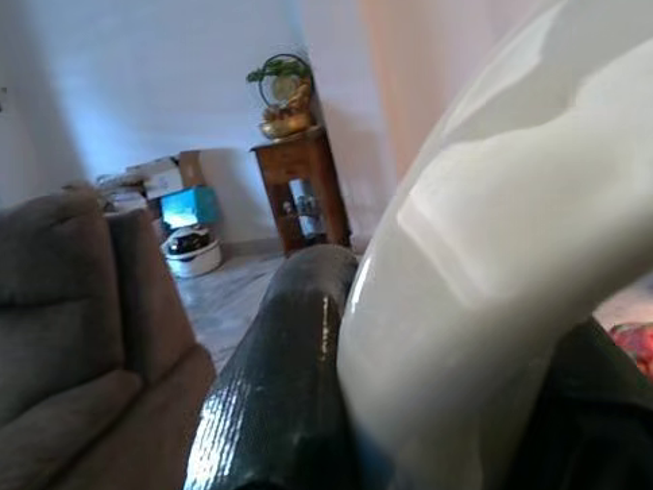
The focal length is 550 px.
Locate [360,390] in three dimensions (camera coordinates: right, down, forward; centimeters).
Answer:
(0.4, 1.6, 5.9)

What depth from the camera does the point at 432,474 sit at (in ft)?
0.201

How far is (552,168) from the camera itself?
6.1 cm

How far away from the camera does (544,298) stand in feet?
0.197

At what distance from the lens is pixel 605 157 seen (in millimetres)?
59

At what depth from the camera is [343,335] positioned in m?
0.063

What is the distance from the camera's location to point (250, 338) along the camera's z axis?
0.065 metres

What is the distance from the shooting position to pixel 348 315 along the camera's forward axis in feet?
0.207

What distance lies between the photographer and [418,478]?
6.2 centimetres

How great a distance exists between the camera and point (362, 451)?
0.060 m
